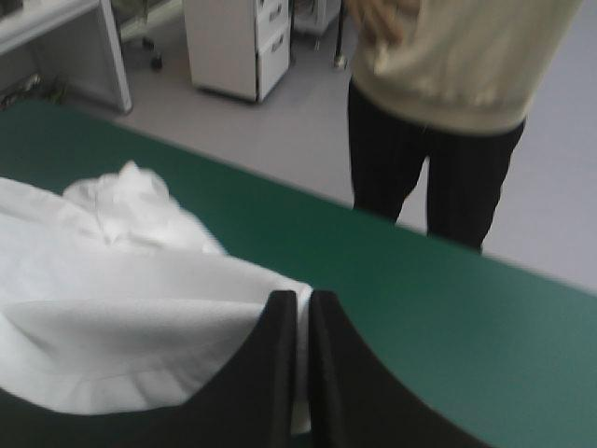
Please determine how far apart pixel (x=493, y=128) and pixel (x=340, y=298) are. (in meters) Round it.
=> I get 0.47 m.
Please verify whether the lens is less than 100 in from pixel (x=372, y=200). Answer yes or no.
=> Yes.
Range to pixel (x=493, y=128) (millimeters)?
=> 856 mm or so.
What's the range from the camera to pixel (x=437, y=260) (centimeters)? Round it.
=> 67 cm from the camera.
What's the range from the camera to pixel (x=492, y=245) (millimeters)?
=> Depth: 1712 mm.
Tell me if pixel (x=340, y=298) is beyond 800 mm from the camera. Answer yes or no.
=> No.
